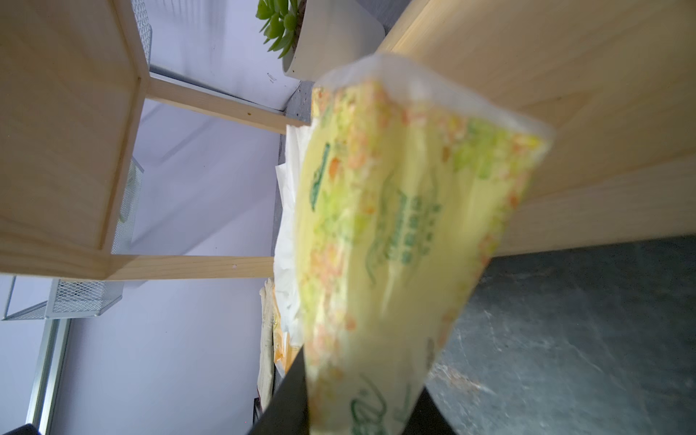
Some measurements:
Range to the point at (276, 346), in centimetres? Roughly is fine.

37 centimetres

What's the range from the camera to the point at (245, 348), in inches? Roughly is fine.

24 inches

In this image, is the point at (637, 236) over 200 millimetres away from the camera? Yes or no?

no

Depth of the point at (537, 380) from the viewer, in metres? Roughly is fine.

0.11 metres

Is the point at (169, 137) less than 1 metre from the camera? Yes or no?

yes

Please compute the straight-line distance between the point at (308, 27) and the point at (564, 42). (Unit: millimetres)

195 millimetres

